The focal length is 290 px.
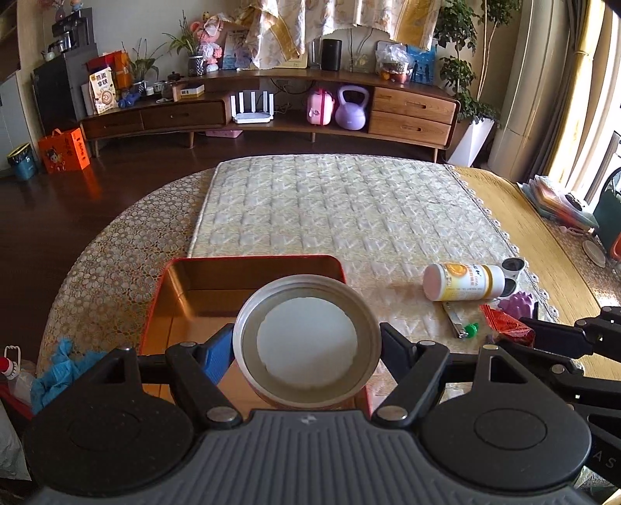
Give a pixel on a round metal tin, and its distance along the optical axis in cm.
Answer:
(307, 342), 13.8 cm

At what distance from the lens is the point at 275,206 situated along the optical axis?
45.2 centimetres

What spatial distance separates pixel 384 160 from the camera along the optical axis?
59.0cm

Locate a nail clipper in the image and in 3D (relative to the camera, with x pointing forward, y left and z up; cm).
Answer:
[452, 317], at (31.3, -17.4, -7.0)

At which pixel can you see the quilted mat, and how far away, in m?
(349, 210), 0.455 m

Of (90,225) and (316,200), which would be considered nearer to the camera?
(316,200)

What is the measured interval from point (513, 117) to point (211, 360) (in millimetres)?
2016

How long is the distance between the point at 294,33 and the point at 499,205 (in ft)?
4.884

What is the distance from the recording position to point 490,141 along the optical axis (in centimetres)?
160.8

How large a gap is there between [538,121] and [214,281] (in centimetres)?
195.6

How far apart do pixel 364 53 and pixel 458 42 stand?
60.6 centimetres

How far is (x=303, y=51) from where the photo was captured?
54.47 inches

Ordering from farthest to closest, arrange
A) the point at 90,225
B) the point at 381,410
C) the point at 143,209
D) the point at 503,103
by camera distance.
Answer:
the point at 503,103
the point at 90,225
the point at 143,209
the point at 381,410

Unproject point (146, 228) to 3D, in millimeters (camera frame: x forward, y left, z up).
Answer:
(413, 256, 48)

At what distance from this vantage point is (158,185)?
138.4 cm

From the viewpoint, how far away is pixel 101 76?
130.3cm

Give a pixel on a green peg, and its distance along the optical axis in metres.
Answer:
(470, 330), 0.292 metres

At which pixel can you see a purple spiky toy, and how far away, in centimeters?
(518, 305), 28.2 centimeters

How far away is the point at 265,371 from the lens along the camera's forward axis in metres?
0.129

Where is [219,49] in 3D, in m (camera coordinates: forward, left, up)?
(1.421, 0.553, 1.321)

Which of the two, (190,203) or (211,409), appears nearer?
(211,409)

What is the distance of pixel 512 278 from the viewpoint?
340 mm

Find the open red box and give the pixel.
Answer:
(202, 272)
